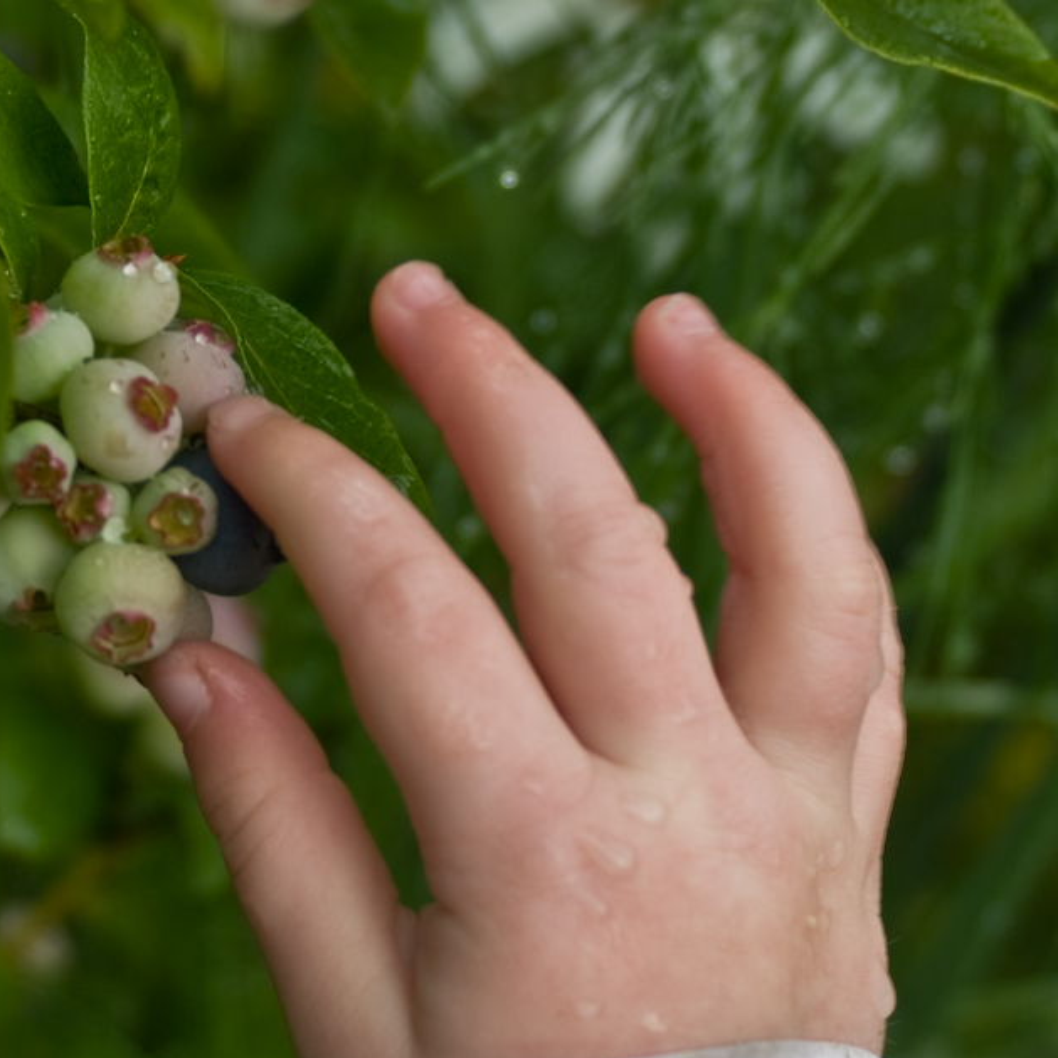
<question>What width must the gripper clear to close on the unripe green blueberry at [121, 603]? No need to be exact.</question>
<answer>approximately 1 cm</answer>
